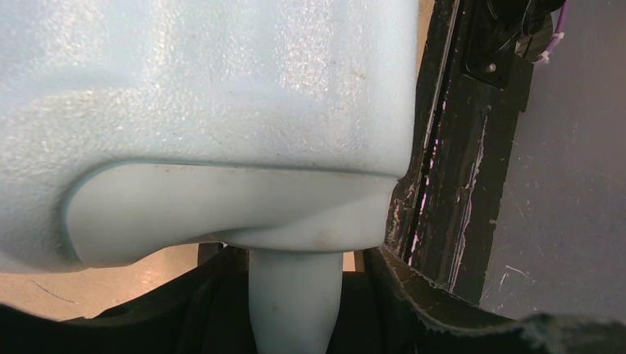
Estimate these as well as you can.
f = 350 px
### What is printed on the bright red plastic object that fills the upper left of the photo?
The plastic object at the upper left is pale blue, not bright red, and no print is visible on it.

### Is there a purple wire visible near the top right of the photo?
Yes, a bit of purple wire shows near the top right.

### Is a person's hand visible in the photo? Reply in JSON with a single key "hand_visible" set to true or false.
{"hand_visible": false}

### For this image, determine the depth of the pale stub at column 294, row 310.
Roughly 8.7 centimeters.

